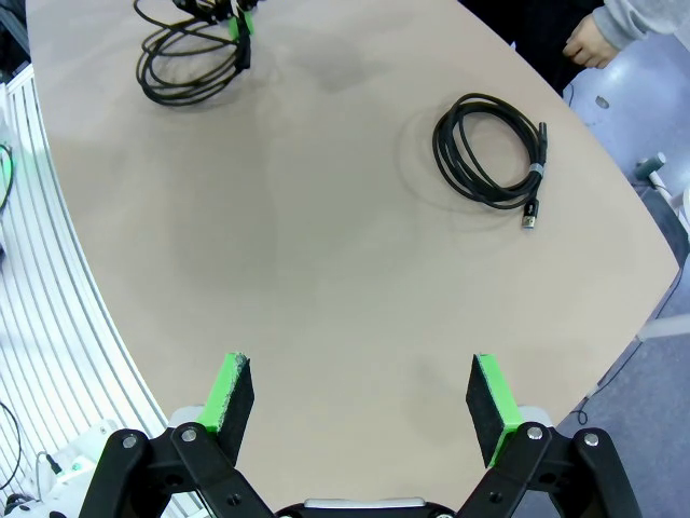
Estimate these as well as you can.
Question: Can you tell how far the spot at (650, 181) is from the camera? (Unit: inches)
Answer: 55.1 in

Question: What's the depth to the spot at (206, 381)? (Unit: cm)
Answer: 34.4 cm

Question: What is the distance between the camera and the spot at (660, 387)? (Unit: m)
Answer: 1.199 m

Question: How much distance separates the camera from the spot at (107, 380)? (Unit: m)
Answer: 0.473 m

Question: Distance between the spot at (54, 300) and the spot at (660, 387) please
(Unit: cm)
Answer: 197.0 cm

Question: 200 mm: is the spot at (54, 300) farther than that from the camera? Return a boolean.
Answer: true

